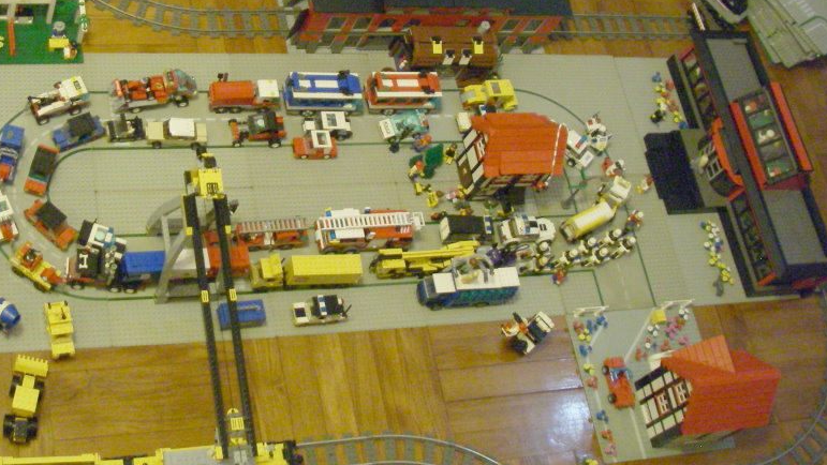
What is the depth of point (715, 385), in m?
1.884
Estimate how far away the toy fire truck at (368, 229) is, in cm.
198.2
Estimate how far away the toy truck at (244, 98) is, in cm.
205.7
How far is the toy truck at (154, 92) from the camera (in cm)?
201.1
